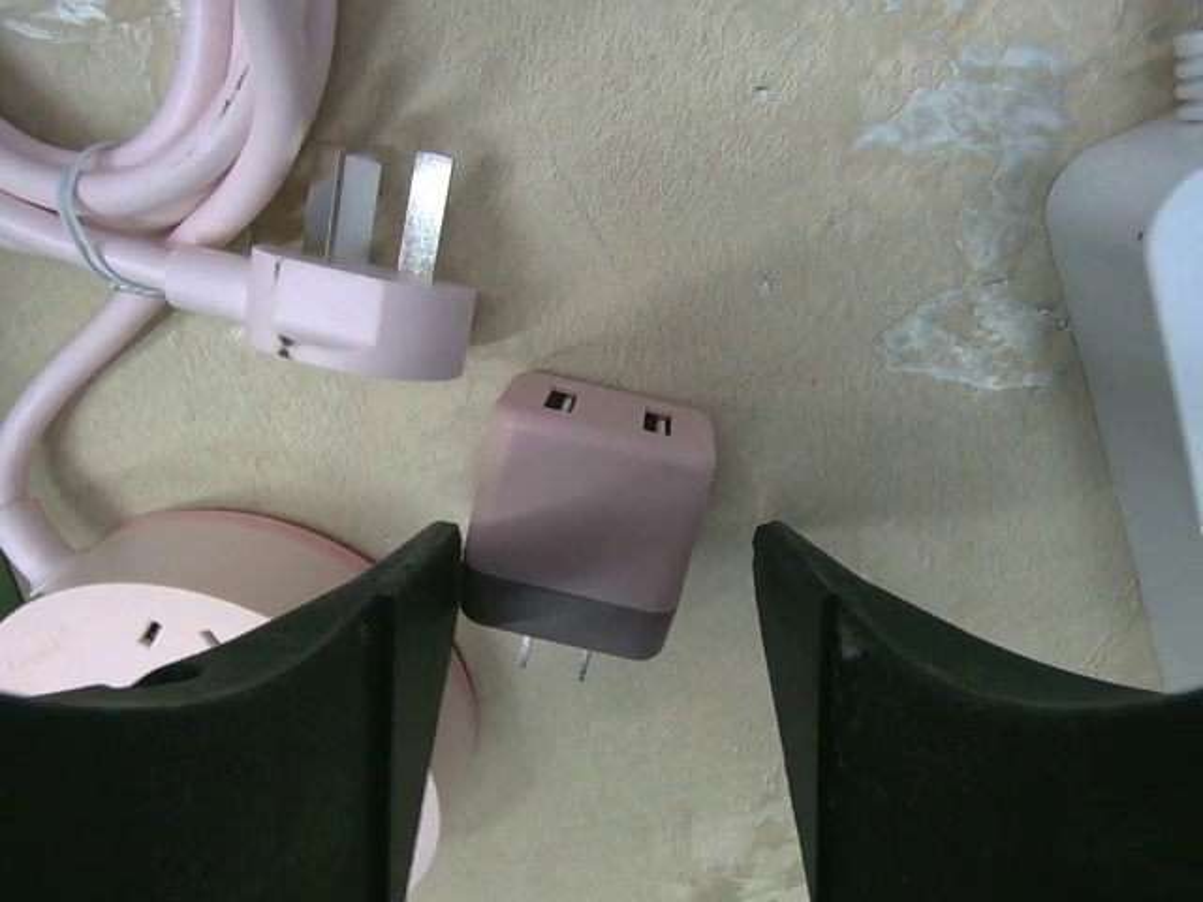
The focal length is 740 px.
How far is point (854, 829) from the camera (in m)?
0.091
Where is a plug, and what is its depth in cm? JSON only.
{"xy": [594, 474], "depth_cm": 12.6}
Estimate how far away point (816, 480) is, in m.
0.151
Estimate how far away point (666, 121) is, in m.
0.125
